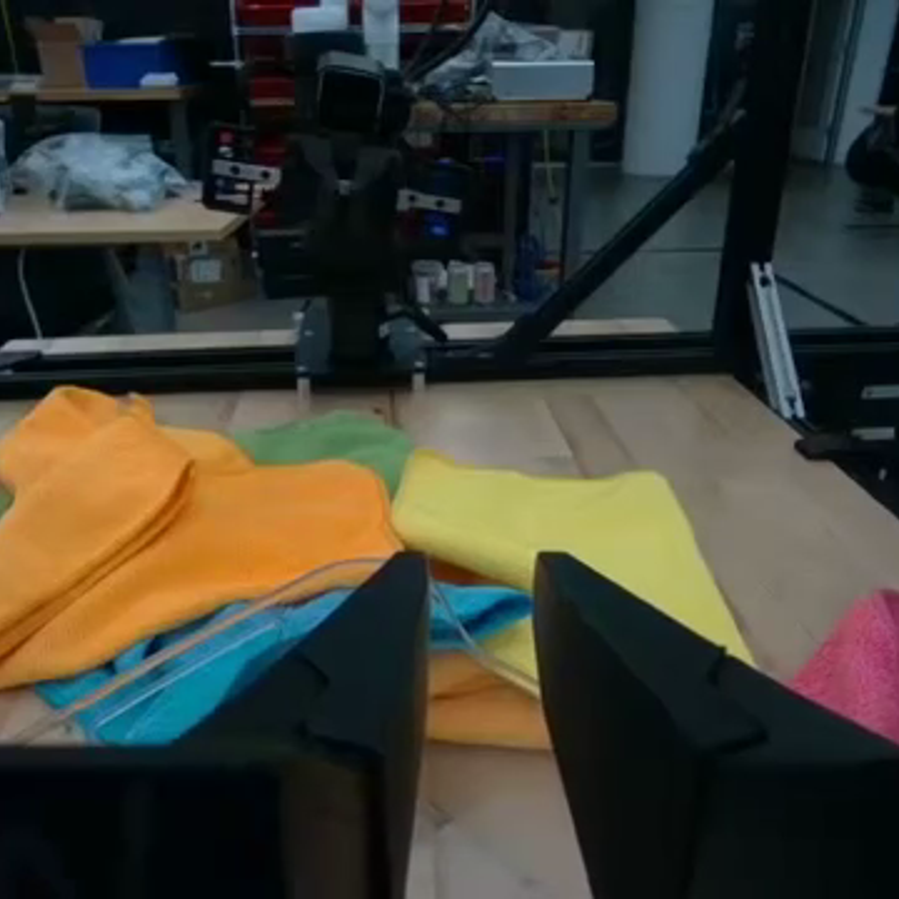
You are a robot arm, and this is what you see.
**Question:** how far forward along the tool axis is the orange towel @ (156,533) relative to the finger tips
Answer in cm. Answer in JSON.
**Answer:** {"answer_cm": 32.1}

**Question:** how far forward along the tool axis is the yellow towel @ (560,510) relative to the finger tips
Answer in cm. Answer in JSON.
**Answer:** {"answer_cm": 39.6}

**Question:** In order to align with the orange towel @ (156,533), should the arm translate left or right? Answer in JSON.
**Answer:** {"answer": "left"}

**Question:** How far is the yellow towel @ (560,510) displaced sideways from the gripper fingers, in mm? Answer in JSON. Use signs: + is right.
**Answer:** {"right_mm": 81}

